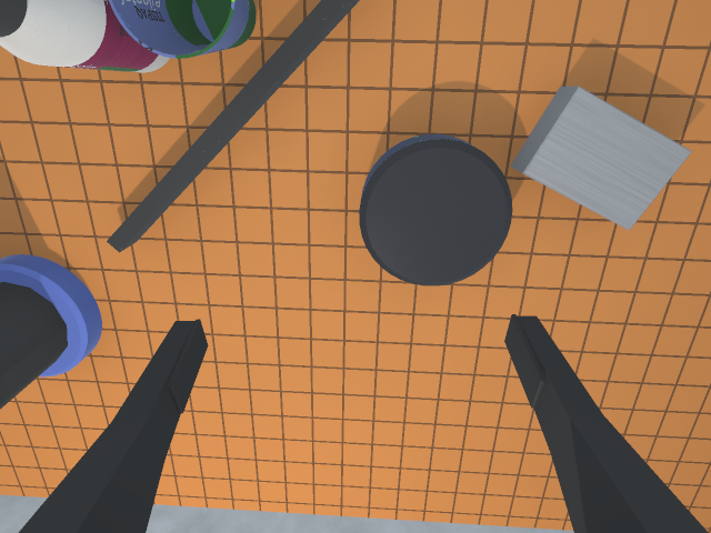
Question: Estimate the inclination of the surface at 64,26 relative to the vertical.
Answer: Around 24 deg.

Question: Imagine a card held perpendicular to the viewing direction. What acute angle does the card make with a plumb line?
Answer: Around 67 deg.

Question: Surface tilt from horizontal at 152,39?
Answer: Around 82 deg.

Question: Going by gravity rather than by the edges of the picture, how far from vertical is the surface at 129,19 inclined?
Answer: Around 9 deg.

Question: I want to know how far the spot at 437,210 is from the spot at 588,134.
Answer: Around 9 centimetres.

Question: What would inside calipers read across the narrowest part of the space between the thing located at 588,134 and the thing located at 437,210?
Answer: Around 1 centimetre.

